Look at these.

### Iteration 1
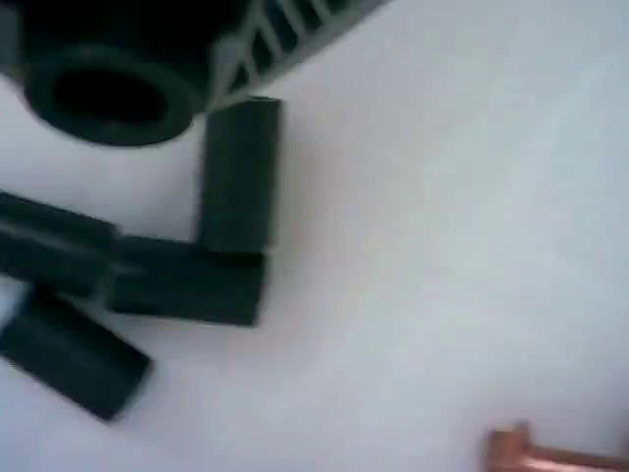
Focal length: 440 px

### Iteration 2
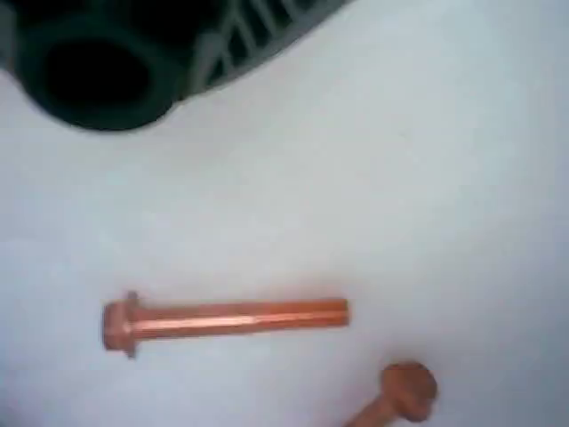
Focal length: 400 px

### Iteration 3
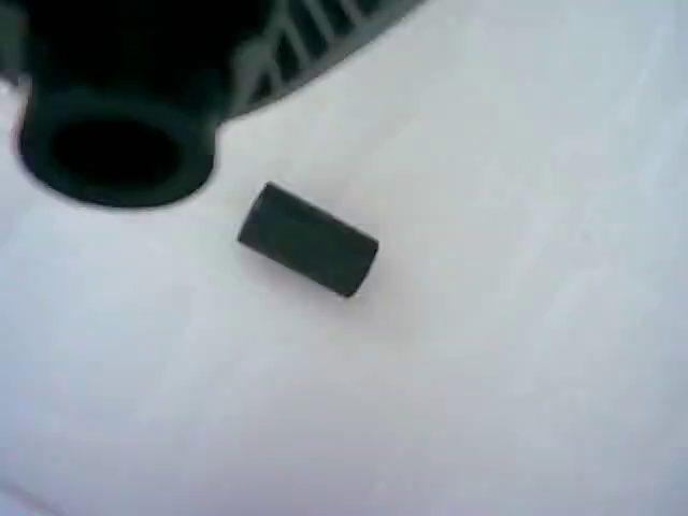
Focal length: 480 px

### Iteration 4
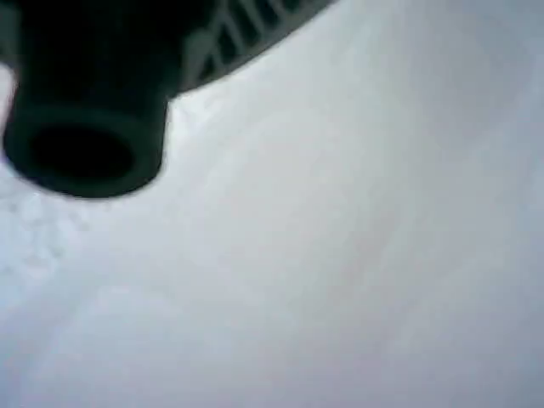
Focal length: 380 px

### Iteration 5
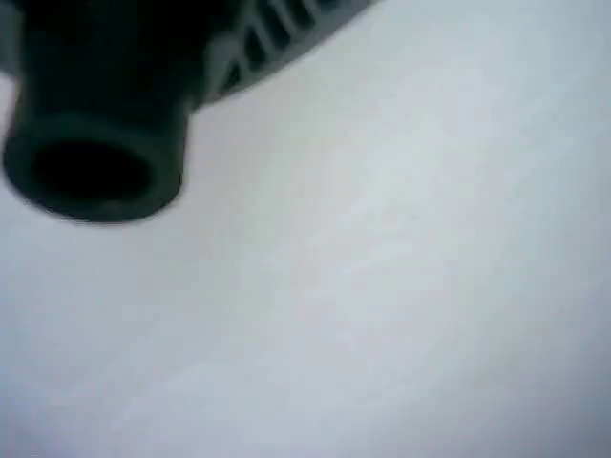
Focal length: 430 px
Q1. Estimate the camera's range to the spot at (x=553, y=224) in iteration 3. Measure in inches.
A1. 12 inches

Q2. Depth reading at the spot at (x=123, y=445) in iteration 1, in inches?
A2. 8 inches

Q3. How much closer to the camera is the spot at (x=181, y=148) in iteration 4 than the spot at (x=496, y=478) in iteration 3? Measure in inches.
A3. 2 inches

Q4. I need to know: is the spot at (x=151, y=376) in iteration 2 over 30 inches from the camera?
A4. no

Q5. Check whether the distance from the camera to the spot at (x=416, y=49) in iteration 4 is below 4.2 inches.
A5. no

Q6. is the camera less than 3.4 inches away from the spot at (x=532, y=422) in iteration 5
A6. no

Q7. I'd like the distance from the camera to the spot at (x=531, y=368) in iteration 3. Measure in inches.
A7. 12 inches

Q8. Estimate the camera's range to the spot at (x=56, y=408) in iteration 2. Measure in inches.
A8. 7 inches

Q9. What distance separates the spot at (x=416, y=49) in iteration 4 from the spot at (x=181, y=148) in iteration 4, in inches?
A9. 6 inches

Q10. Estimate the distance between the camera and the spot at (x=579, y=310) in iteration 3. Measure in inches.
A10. 12 inches

